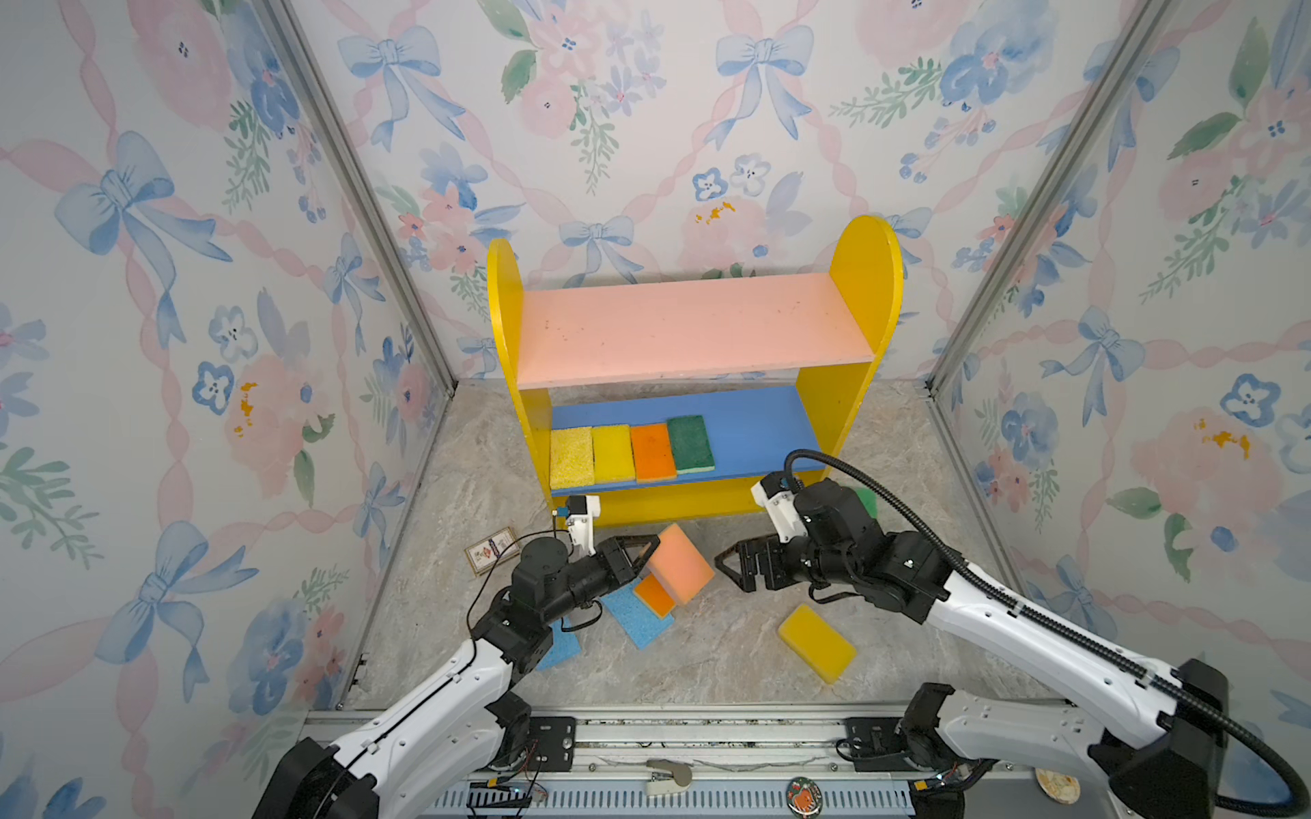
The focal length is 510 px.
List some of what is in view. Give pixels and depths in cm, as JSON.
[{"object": "orange scrub sponge", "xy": [653, 452], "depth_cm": 90.8}, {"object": "yellow scrub sponge", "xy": [612, 452], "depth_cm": 90.1}, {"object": "dark green scrub sponge", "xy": [692, 454], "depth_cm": 89.8}, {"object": "porous yellow sponge", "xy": [571, 450], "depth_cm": 90.8}]
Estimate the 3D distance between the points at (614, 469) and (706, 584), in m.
0.253
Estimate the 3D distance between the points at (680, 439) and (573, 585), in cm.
34.6
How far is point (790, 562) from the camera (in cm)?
64.1
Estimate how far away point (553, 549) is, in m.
0.629
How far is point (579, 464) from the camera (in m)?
0.889
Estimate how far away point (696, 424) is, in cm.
94.5
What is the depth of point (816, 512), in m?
0.559
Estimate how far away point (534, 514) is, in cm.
100.6
